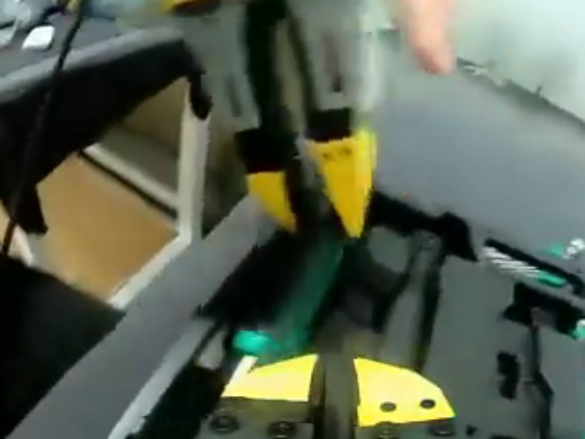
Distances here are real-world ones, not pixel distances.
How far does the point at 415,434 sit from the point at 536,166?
543 mm

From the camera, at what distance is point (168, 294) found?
8.58 inches

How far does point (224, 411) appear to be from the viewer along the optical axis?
3.00 inches

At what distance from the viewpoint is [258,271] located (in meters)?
0.19

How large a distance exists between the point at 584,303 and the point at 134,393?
0.30 metres

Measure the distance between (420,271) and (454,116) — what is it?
427 mm

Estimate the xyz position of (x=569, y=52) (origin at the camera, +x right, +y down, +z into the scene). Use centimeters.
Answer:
(135.4, -81.2, 134.6)

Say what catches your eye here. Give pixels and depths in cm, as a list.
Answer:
- toolbox [557, 349]: 18.3 cm

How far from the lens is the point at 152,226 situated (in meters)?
1.26

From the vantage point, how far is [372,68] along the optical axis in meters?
0.14

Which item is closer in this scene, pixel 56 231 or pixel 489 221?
pixel 489 221

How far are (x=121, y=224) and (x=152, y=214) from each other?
121 millimetres

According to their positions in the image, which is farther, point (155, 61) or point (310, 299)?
point (155, 61)

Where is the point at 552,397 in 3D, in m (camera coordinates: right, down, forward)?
(0.141, 0.105, 0.157)

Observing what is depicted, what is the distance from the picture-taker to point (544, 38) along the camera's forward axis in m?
1.38

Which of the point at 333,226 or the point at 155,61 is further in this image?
the point at 155,61

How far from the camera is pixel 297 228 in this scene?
7.80 inches

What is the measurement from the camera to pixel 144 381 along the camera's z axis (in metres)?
0.17
